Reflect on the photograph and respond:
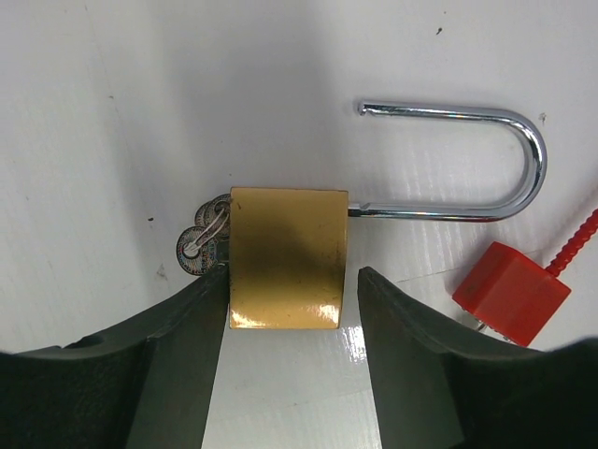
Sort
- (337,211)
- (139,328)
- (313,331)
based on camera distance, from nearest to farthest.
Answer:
(139,328) < (337,211) < (313,331)

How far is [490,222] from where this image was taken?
0.154 m

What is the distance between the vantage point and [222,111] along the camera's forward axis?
146mm

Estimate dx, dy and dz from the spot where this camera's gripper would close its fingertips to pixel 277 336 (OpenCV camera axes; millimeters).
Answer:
(-7, 29, 13)

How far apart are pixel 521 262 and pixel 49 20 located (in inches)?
8.11

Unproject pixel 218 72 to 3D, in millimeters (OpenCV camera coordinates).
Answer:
(-33, -62, 144)

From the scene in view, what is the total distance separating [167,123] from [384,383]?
125mm

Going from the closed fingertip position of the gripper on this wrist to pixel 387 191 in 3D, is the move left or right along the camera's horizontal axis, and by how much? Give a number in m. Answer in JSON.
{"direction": "right", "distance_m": 0.040}

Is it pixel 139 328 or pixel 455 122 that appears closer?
pixel 139 328

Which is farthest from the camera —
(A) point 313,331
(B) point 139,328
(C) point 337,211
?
(A) point 313,331

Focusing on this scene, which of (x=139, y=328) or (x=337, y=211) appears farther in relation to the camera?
(x=337, y=211)

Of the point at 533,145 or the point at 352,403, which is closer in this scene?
the point at 533,145

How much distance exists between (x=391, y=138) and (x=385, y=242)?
0.043 m

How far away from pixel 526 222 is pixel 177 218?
149 mm

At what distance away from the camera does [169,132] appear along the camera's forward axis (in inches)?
5.80

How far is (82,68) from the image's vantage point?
0.469 feet

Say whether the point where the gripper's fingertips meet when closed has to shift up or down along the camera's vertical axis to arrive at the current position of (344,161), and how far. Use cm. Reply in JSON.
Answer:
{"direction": "up", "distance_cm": 4.7}

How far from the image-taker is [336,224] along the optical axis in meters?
0.138

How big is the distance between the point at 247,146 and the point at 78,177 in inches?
2.82

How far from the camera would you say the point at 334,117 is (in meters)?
0.147

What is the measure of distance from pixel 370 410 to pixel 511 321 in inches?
2.95

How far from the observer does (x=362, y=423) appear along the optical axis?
6.71 inches

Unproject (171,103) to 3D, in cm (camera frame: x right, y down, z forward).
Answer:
(-5.2, -5.1, 14.5)

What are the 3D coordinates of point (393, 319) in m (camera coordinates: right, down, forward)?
(0.024, 0.024, 0.096)

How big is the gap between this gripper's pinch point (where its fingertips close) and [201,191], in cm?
5.1

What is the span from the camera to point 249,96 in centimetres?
14.5

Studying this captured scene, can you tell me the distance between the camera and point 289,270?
0.139 metres
